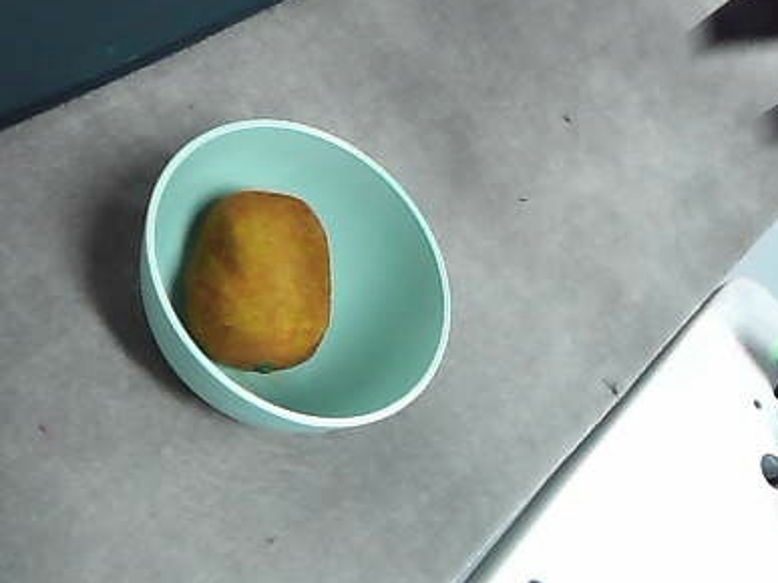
the brown wifruite_width	55 mm
depth order the dark tray vs the grey desk - farther	The dark tray
the green bowl camera distance	355 mm
